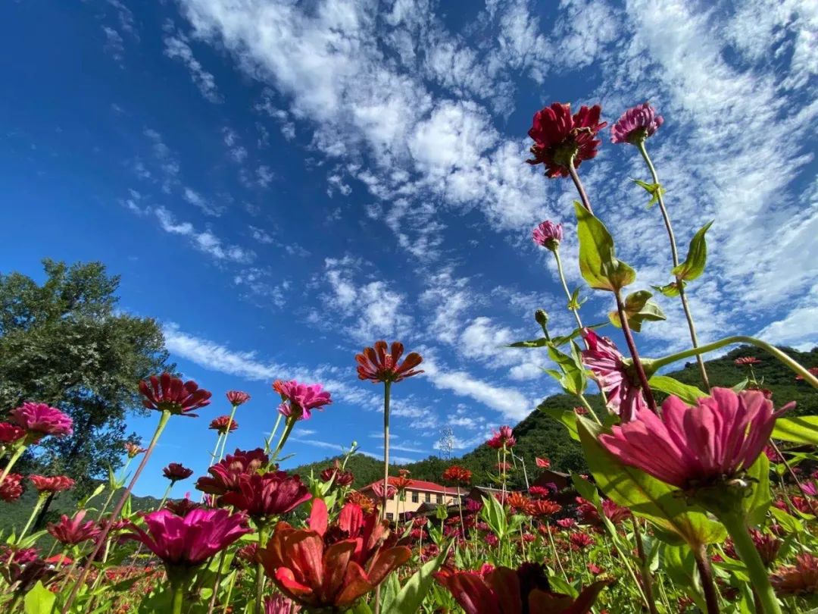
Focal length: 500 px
1. Where along the depth axis is the drooping pink flower at <696, 437>, counting from the camera? A rough figure will do. Don't use digits.
Twenty-three centimetres
2. Calculate the distance from the spot at <731, 411> to the green leaf at <645, 493>. A rough figure will do. Don't use digits.
Five centimetres
3. Looking at this photo, what's the depth of the green leaf at <645, 493>? A rough figure will do. Don't use digits.
Twenty-four centimetres
4. Tell me the distance from the viewpoint to the spot at <598, 360>. A rough figure will do. Don't use digits.
Twenty-six centimetres
5. how far apart the drooping pink flower at <696, 437> and the spot at <607, 277>
A rough figure will do. Don't use digits.
Nine centimetres
6. Find out if the spot at <724, 446> is farther than 13 centimetres from the camera
Yes
7. What's the z-distance of the spot at <607, 277> from the camera? A rough figure will do. Don't use digits.
Twenty-six centimetres
